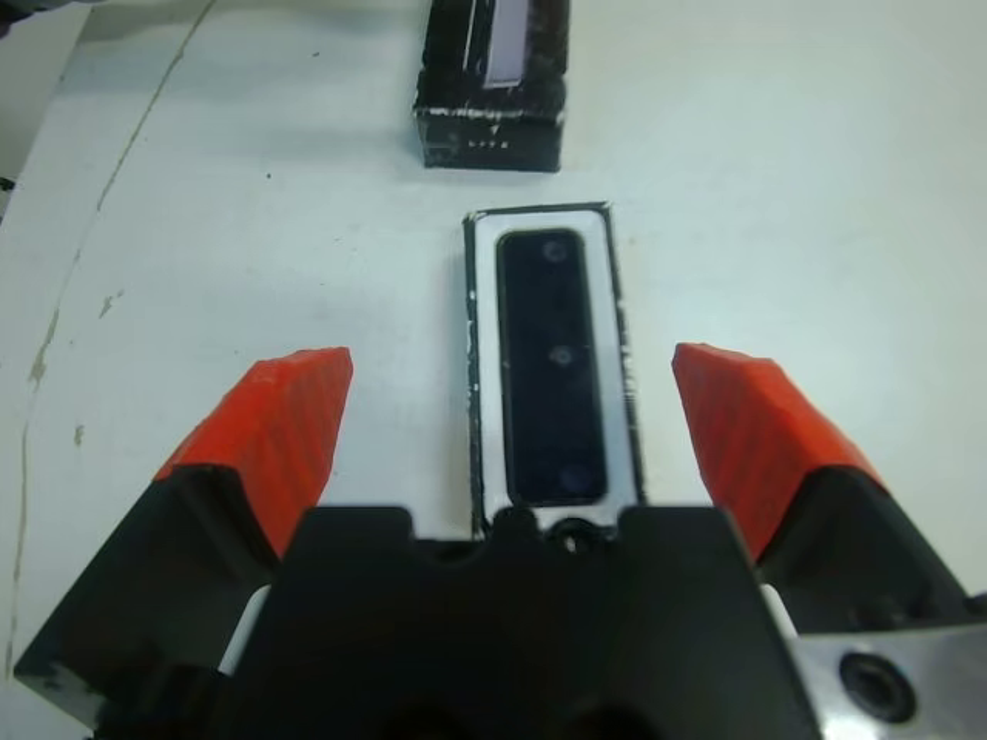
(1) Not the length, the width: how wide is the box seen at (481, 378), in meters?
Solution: 0.046 m.
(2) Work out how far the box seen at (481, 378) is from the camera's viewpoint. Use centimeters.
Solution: 13.6 cm.
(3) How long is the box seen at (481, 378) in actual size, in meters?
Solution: 0.097 m.
